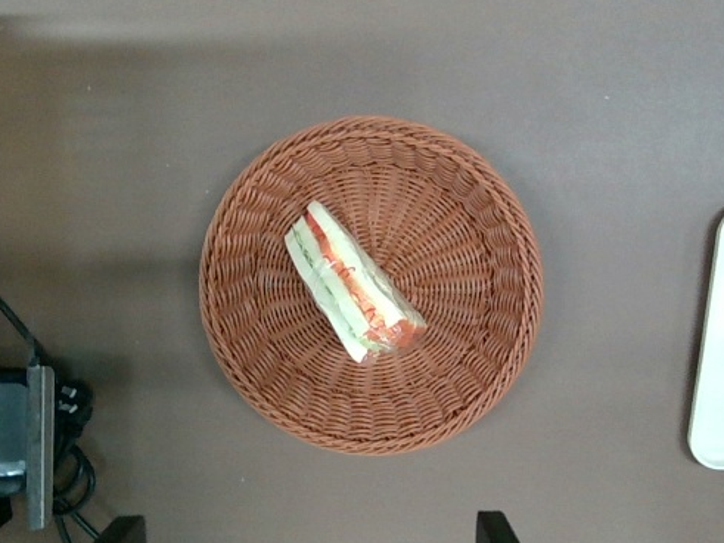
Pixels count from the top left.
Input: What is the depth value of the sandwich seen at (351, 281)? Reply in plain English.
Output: 44.4 cm.
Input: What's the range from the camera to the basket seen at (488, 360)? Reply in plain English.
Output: Roughly 51.0 cm from the viewpoint.
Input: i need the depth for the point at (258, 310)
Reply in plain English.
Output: 54.0 cm or so.
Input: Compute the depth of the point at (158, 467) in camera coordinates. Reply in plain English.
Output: Roughly 58.6 cm from the viewpoint.
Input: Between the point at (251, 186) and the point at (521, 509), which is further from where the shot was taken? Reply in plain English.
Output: I'd go with the point at (521, 509).
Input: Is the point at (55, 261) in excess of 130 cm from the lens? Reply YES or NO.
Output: NO
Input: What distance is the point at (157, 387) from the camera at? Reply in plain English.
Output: Maybe 57.3 cm.
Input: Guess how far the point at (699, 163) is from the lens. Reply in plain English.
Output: Looks like 50.6 cm.
